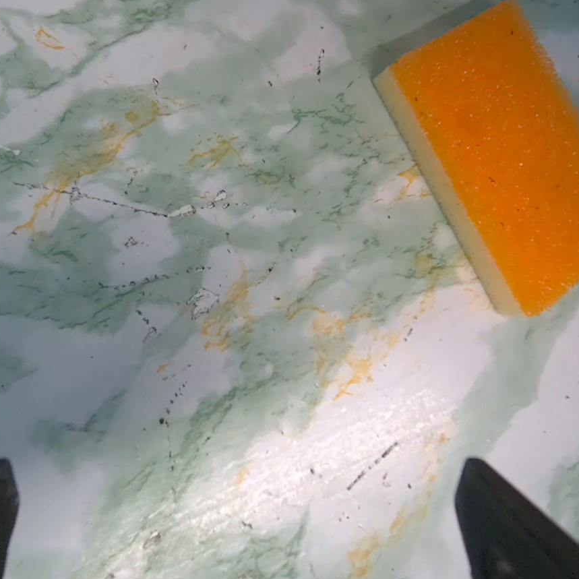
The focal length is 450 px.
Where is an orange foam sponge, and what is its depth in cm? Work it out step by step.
Position in the image: (499, 141)
Edges: (443, 36), (577, 282)
Apparent size = sqrt((577 - 443)^2 + (282 - 36)^2) = 280 px
Real size ≈ 11.3 cm
Distance = focal length * real size / apparent size = 450 * 11.3 / 280 = 18.2 cm
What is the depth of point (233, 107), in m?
0.198
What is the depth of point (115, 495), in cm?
17.1
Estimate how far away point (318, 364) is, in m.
0.190
